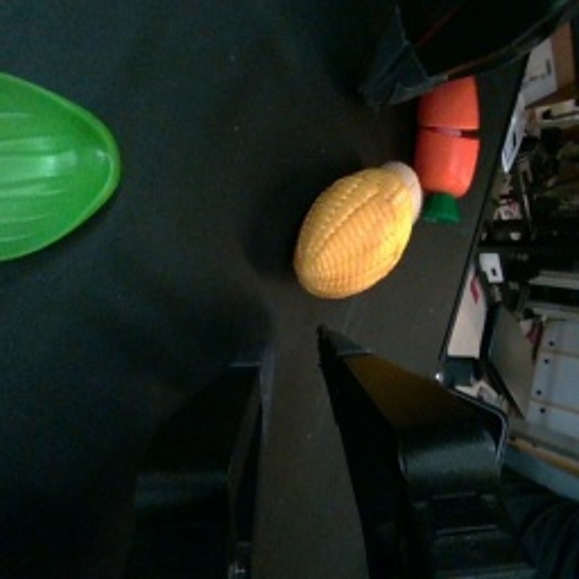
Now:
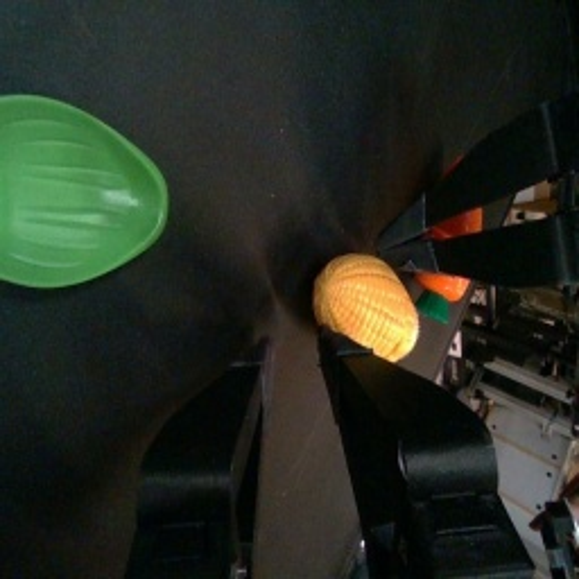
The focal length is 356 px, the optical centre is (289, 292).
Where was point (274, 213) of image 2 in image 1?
[242, 154]
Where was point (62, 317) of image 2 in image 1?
[27, 300]
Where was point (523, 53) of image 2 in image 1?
out of view
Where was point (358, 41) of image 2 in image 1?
out of view
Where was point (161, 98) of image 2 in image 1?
[92, 52]
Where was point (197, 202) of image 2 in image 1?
[153, 156]
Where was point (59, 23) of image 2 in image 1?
out of view
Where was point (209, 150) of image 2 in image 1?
[155, 99]
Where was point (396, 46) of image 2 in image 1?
out of view
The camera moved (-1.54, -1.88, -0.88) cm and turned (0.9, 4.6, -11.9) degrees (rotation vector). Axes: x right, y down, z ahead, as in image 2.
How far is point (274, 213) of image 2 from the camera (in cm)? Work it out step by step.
In image 1: (242, 154)
Lens distortion: small, but non-square pixels can throw off triangulation
Estimated depth: about 15.1 cm
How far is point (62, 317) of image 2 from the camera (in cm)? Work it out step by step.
In image 1: (27, 300)
Lens distortion: small
Corrected for the turn = (27, 300) rotated by (-0.9, -4.6, 11.9) degrees = (-16, 245)
Disparity in x = -16 - 62 = -78 px
Pixels from centre = -16 - 289 = -305 px
Depth = (focal length * move right - pixels from centre * move ahead) / disparity = (356 * (-1.54) - (-305) * (-0.88)) / (-78) = (-548.24 - 268.4) / (-78) = -816.64 / (-78) = 10.5 cm
